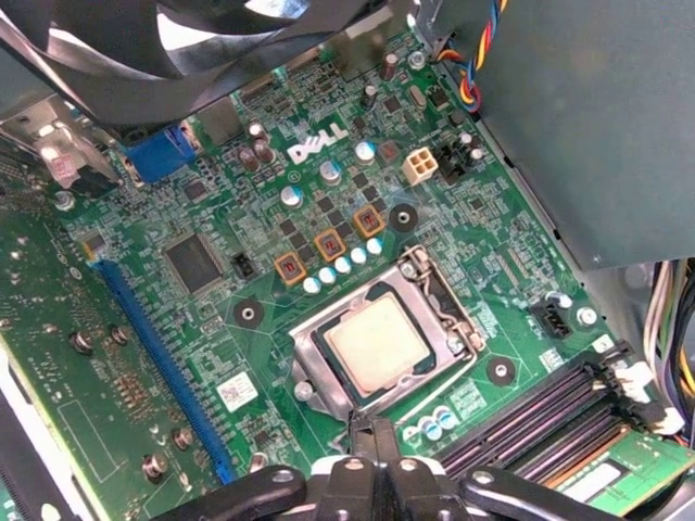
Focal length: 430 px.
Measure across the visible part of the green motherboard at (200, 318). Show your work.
Physical span ≈ 18.2 cm
Endpoints: (25, 383), (525, 200)
Apparent span = √((525 − 25)² + (383 − 200)²) = 532 px
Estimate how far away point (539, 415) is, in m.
0.169
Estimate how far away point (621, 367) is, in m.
0.166
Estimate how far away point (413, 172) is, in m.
0.171
